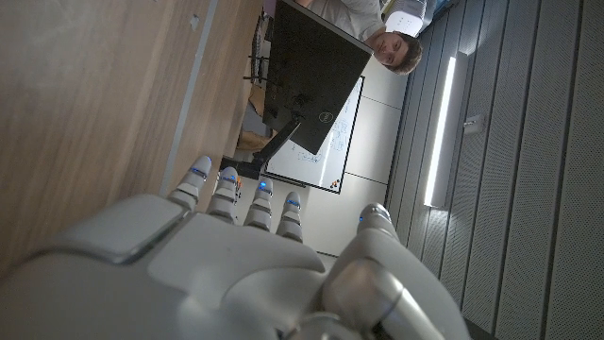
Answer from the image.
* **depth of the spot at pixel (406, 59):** 124.0cm
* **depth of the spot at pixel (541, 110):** 116.5cm
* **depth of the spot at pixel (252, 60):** 111.1cm
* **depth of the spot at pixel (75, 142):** 13.8cm
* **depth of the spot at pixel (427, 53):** 221.2cm
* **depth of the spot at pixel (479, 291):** 125.2cm
